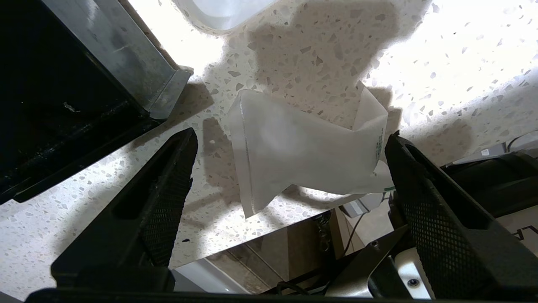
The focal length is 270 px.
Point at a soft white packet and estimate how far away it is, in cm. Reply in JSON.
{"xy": [302, 155], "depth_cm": 15.4}
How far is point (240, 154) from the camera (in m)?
0.157
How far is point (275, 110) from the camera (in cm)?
14.4
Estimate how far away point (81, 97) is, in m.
0.134
